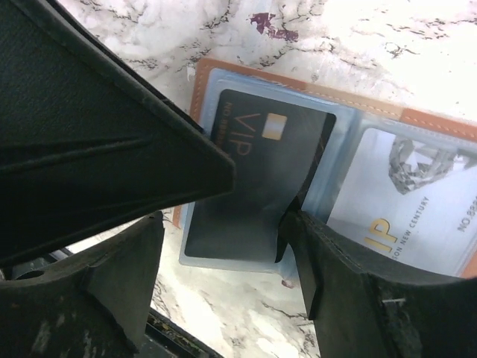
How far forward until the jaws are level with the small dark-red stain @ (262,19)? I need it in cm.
6.9 cm

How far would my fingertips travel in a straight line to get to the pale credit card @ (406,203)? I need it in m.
0.085 m

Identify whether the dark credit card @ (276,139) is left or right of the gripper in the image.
Right

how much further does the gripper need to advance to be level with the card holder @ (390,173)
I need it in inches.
0.3 in

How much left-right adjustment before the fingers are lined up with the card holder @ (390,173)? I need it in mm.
Right 75 mm

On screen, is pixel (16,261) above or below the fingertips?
Below

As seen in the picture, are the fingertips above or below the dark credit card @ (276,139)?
Below

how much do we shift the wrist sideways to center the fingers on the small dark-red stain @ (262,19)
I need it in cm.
Right 1.7 cm

